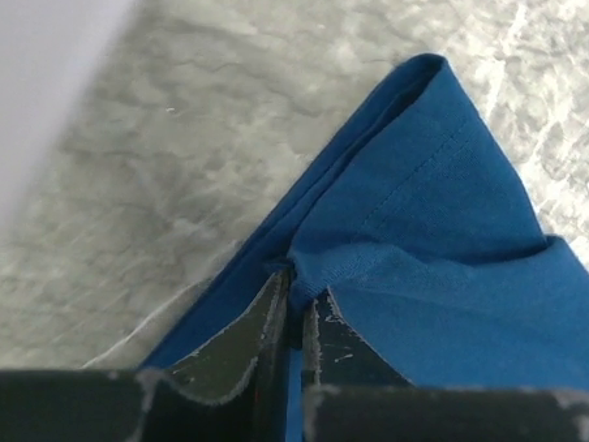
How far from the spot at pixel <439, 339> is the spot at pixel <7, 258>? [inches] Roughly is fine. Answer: 6 inches
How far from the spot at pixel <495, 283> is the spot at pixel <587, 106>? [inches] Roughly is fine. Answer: 3 inches
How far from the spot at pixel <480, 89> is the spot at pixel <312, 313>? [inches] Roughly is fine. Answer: 5 inches
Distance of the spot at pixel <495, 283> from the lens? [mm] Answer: 205 millimeters
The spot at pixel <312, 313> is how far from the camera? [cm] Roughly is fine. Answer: 11 centimeters
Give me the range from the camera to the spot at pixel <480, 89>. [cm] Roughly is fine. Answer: 18 centimeters
